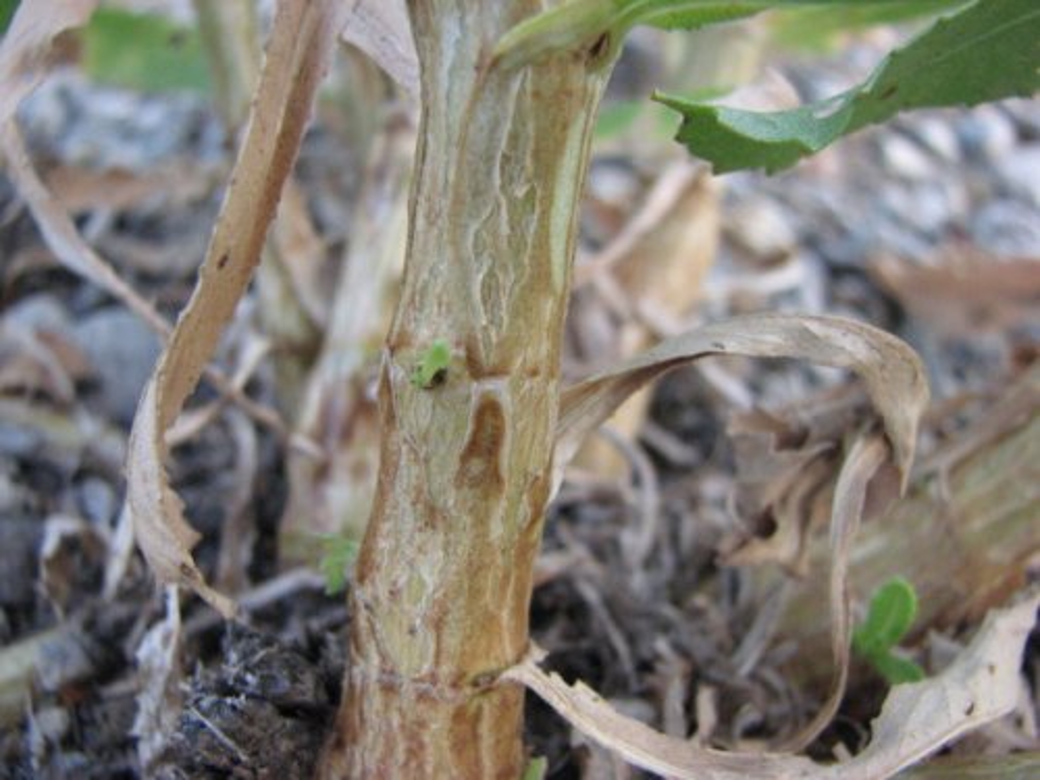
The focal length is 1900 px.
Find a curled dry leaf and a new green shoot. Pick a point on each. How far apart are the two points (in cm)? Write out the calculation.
Curled dry leaf: pixel (855, 473), depth ≈ 23.8 cm
New green shoot: pixel (889, 631), depth ≈ 25.5 cm
Difference across the image ≈ 2.3 cm
Depth difference = 25.5 − 23.8 = 1.7 cm
Distance = √(difference across the image² + depth difference²) = √(2.3² + 1.7²) = 2.9 cm
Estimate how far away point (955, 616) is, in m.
0.27
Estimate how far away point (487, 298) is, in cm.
21.0
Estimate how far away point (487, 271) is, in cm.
20.9
